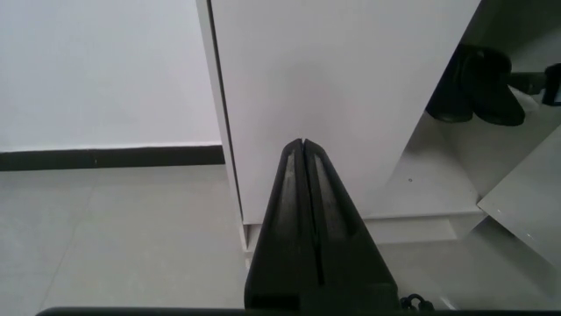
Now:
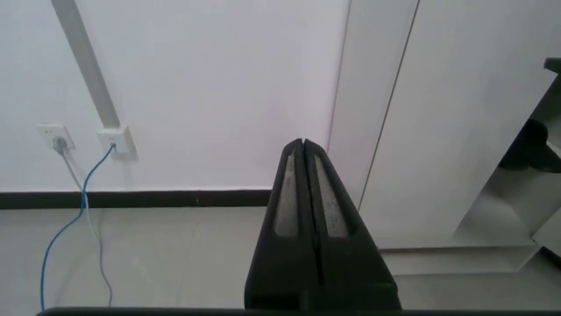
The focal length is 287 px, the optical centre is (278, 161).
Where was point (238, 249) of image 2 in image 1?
[134, 219]
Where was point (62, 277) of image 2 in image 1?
out of view
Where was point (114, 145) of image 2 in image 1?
out of view
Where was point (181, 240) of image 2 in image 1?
[67, 208]
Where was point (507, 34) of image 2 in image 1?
out of view
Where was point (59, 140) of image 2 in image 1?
out of view
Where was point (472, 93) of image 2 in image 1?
out of view
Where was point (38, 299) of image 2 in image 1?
out of view
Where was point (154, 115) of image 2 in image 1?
out of view
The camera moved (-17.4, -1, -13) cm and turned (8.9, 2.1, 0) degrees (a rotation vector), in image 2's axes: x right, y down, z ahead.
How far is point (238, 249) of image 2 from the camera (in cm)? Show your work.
Same point in image 1: (134, 219)
Lens distortion: small
Corrected for the turn = (134, 219) rotated by (-8.9, -2.1, 0) degrees = (114, 269)
Parallax in x = 114 - 238 = -124 px
Pixels from centre = 114 - 278 = -164 px
Depth = (focal length * move right - pixels from centre * move ahead) / parallax = (287 * (-17.4) - (-164) * (-13)) / (-124) = (-4993.8 - 2132) / (-124) = -7125.8 / (-124) = 57.5 cm
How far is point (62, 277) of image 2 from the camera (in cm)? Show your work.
Same point in image 1: out of view, so can't triangulate
Depth by eye: about 51.8 cm
